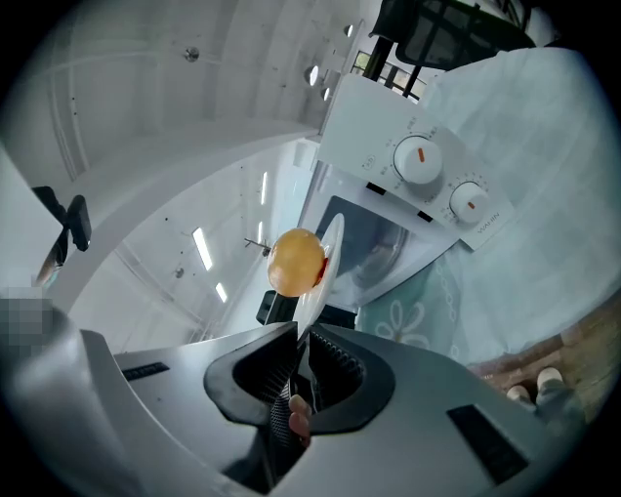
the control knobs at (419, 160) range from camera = 0.09 m
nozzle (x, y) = not in this picture
